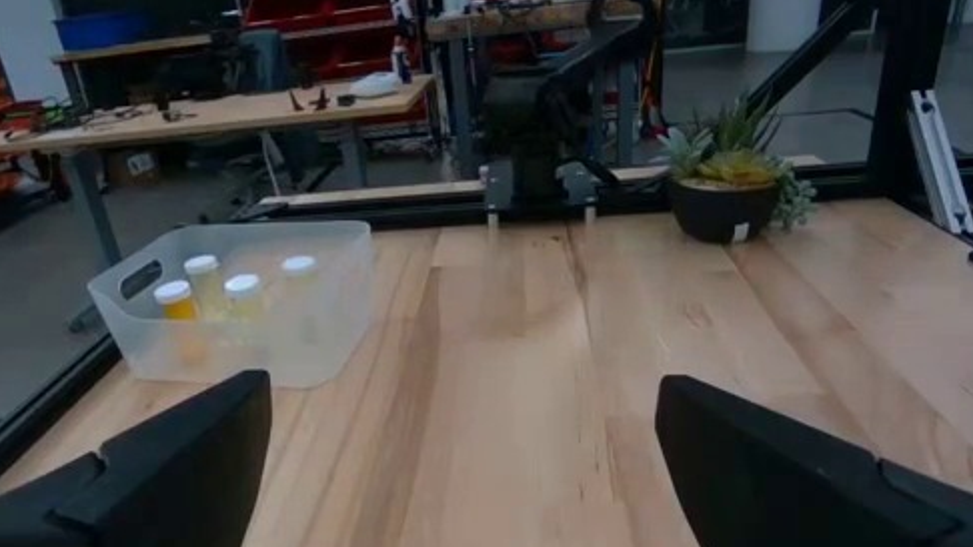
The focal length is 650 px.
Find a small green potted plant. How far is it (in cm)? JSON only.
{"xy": [737, 189], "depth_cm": 58.3}
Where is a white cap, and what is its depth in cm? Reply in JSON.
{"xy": [297, 267], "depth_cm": 50.7}
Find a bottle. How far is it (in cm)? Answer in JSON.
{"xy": [203, 267], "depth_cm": 52.8}
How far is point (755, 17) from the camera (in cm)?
489.0
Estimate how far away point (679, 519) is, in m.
0.319
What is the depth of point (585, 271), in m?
0.599
